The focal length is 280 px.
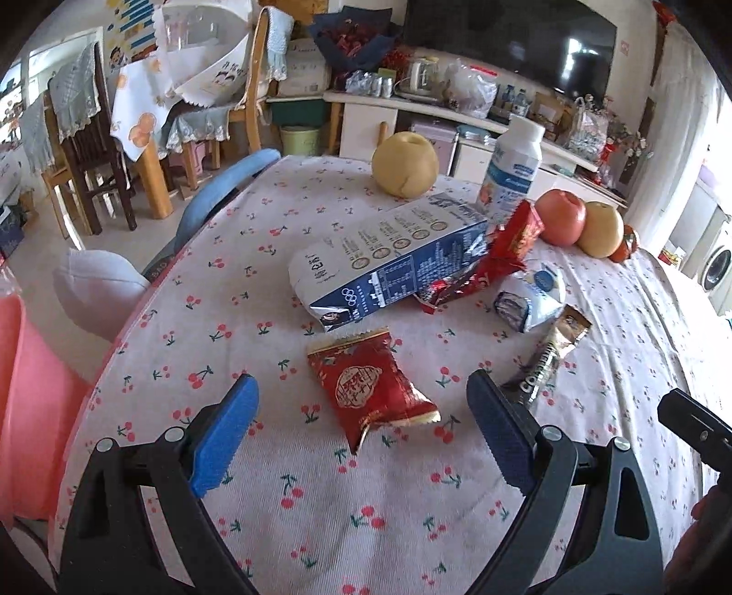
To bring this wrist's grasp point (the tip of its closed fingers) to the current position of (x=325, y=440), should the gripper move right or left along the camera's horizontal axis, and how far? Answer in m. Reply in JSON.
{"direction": "left", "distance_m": 0.019}

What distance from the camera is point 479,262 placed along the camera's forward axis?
20.8 cm

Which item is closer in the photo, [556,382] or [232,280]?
[556,382]

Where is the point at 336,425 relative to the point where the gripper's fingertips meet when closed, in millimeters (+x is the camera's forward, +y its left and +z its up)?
(10, 13, -34)

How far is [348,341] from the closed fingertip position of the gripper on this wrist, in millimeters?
41

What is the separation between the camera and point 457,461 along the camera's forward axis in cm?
13.0

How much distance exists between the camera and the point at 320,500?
0.112m

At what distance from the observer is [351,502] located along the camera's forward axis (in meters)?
0.113

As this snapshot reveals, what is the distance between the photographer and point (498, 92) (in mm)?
1063

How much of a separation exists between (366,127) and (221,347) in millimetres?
1257

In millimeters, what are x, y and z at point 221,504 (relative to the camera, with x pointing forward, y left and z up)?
(101, 72, -105)

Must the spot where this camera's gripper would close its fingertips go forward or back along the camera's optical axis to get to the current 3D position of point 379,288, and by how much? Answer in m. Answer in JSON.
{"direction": "forward", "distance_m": 0.042}

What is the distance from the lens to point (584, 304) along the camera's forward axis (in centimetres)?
22.6

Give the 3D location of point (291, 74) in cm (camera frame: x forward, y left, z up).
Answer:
(103.9, 35.0, 112.2)

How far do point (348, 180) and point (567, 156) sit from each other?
1.388 m

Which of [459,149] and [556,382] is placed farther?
[459,149]

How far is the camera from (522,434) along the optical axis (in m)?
0.067

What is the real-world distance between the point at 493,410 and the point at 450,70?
141.4 cm

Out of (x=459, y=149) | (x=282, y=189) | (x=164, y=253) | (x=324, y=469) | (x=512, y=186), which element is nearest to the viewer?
(x=324, y=469)

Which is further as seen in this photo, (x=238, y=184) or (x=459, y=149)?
(x=459, y=149)

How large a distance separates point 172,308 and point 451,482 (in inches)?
8.75

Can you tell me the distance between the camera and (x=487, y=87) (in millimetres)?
883

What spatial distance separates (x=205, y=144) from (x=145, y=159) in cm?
61.0

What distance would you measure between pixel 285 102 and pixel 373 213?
4.163 feet

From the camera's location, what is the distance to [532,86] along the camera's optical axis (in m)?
0.977

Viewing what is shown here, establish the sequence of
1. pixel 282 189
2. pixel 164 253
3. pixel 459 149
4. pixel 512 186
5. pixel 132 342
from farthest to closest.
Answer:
pixel 459 149
pixel 164 253
pixel 282 189
pixel 512 186
pixel 132 342

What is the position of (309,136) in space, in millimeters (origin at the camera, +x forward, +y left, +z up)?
(1220, 263, 814)
